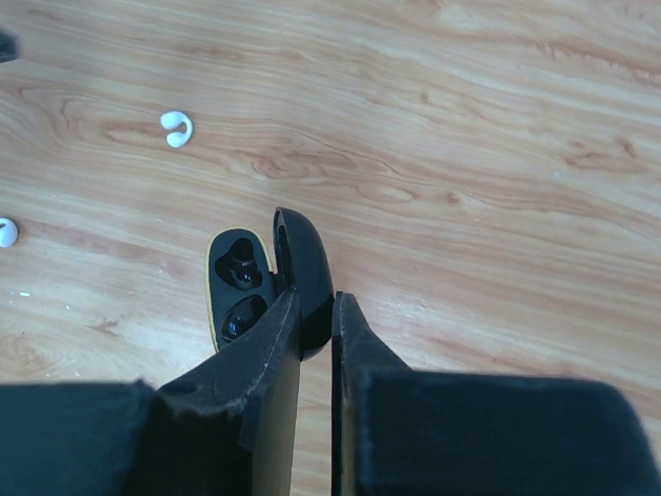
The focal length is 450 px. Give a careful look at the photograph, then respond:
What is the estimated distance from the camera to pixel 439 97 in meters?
0.359

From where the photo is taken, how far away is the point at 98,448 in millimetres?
33

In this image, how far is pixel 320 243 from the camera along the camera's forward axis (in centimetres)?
14.5

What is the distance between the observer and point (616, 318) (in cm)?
34.4

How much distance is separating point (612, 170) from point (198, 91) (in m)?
0.335

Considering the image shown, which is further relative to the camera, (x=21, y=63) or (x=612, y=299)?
(x=21, y=63)

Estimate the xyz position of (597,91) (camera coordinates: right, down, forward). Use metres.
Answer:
(0.210, -0.124, 0.353)

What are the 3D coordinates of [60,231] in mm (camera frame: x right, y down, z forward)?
(-222, -14, 368)

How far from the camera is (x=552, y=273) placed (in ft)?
1.143

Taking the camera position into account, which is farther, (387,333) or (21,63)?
(21,63)

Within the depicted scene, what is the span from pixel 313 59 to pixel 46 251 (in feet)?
0.882

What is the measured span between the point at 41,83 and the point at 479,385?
1.479ft

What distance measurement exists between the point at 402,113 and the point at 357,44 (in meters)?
0.067

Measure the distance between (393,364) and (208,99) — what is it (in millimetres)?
335

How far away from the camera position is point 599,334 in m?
0.344

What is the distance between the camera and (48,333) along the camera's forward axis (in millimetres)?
365

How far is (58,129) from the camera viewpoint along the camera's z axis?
37.3 cm

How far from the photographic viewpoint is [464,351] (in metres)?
0.348

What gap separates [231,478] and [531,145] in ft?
1.165

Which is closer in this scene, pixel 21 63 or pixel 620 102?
pixel 620 102

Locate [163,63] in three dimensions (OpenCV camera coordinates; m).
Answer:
(-0.138, -0.152, 0.371)
